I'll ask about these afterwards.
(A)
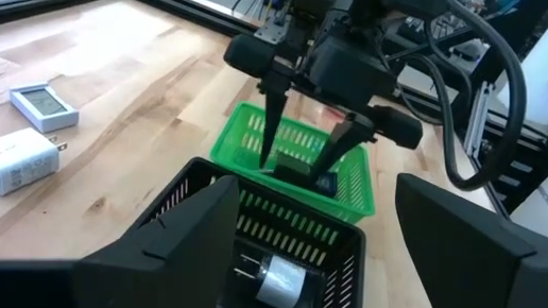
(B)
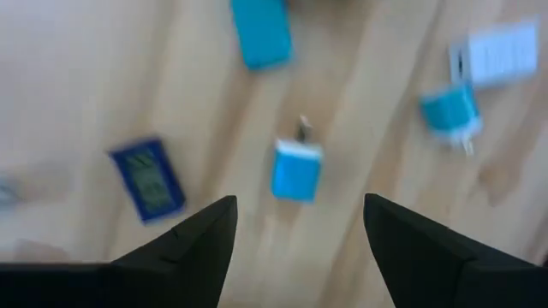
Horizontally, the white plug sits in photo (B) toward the right.
